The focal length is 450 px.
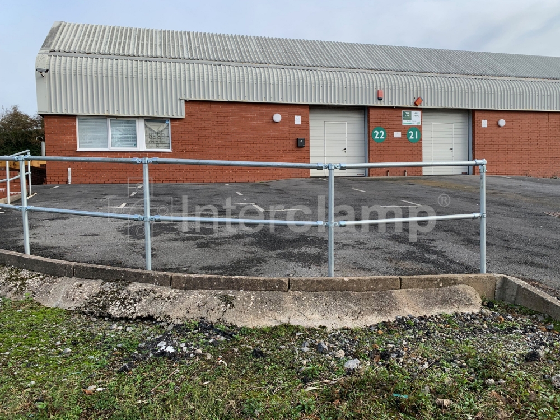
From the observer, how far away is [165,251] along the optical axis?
5.96 metres

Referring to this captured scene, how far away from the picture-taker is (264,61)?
19828 mm

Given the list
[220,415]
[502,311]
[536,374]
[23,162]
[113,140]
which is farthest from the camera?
[113,140]

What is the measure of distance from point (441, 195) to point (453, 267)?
8401mm

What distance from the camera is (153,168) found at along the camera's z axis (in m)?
18.2

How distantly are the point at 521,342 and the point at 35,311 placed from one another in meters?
4.27

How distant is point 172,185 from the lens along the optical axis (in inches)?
667

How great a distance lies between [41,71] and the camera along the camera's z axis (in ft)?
54.6

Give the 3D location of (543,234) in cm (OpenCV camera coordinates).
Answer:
(438, 41, 750)

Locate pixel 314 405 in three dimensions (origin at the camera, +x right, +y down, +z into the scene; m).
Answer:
(0.21, 1.19, 2.75)

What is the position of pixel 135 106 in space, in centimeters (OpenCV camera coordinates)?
(-567, -407, 1769)

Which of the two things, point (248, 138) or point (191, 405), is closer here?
point (191, 405)

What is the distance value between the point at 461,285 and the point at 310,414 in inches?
99.1

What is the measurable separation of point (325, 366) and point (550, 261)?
4.03m

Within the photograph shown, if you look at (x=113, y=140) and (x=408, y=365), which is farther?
(x=113, y=140)

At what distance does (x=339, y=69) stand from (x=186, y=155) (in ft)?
26.0

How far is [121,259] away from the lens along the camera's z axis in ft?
17.9

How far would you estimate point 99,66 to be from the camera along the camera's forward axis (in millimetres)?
17344

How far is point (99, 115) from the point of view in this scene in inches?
690

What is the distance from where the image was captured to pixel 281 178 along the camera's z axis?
64.2 ft

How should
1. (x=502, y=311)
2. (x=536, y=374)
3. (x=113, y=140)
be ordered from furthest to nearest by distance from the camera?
(x=113, y=140) > (x=502, y=311) > (x=536, y=374)

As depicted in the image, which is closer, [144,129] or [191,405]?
[191,405]

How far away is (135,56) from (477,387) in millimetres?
18416
